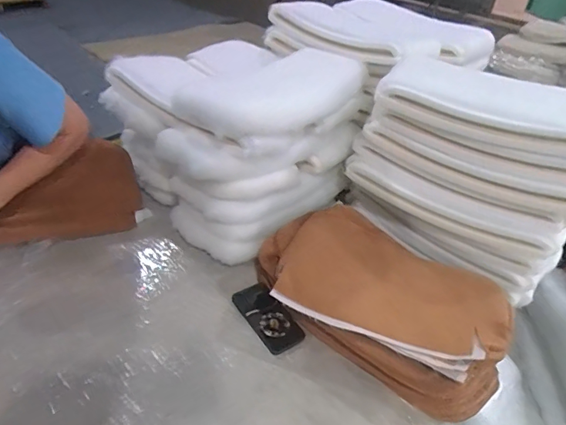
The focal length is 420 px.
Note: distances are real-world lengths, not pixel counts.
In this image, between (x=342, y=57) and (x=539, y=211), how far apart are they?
0.551 m

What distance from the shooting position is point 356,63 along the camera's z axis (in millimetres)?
1007

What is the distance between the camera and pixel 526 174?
0.807 m

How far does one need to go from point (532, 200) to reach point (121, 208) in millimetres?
885

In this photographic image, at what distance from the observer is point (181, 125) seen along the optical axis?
903 millimetres

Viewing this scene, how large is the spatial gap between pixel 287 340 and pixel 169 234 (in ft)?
1.319

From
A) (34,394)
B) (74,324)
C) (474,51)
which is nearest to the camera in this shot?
(34,394)

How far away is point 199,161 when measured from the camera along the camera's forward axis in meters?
0.819

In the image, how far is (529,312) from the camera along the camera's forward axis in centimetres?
121.2

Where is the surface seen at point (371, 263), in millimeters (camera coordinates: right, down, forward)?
(184, 105, 880)

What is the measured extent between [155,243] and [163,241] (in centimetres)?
1.9

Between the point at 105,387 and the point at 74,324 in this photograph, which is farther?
the point at 74,324

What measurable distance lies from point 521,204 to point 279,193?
0.492 m

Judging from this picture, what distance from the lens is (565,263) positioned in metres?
1.324

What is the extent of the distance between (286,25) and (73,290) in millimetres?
881

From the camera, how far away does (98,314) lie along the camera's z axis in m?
0.812

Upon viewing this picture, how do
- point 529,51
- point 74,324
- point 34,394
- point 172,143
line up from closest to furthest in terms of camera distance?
point 34,394
point 74,324
point 172,143
point 529,51

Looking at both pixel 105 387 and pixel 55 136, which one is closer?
pixel 105 387

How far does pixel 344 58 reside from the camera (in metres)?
1.021

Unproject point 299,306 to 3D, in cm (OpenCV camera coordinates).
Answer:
(2.9, 17.1, 76.6)

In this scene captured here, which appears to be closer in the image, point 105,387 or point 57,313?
point 105,387

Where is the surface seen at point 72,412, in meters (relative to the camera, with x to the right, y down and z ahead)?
(-0.338, 0.320, 0.666)

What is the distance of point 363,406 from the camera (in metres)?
0.736
